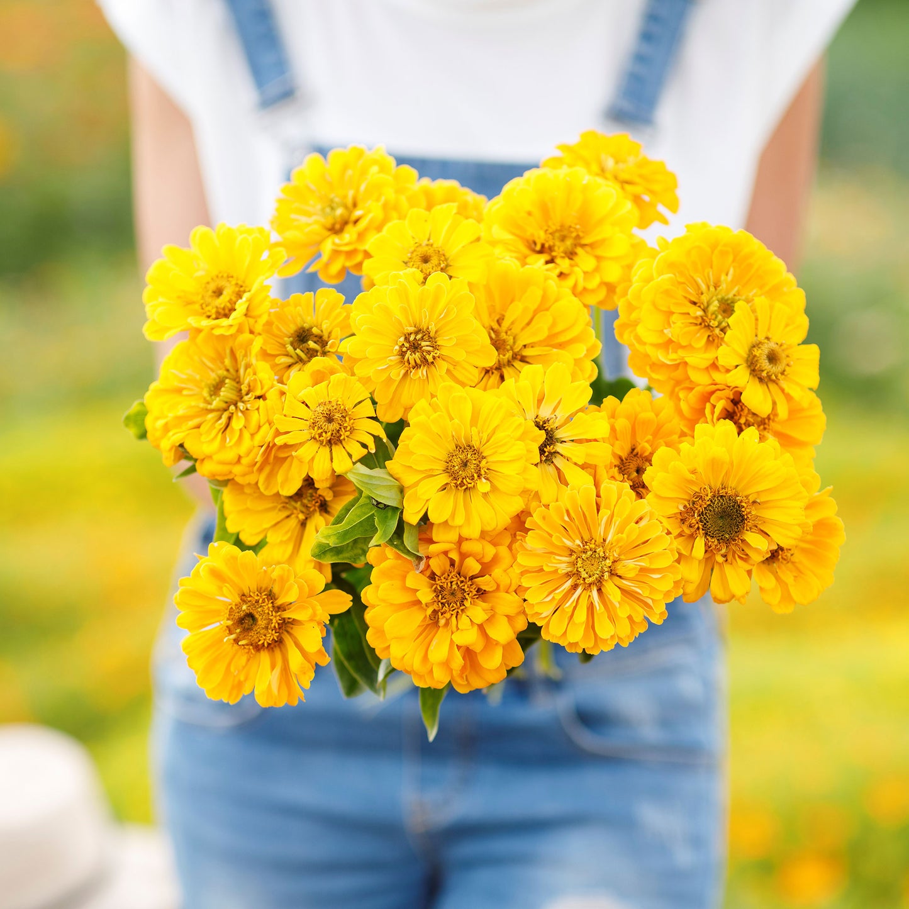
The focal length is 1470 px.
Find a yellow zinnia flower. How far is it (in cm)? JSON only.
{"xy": [725, 506], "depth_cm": 60.1}
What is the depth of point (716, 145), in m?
1.043
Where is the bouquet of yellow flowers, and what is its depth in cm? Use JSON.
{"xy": [480, 426], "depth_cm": 59.4}
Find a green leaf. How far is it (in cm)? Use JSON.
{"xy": [359, 620], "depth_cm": 67.0}
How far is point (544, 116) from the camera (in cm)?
107.5
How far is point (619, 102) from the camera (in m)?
1.031
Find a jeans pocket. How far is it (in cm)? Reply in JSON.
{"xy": [647, 704], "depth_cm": 108.1}
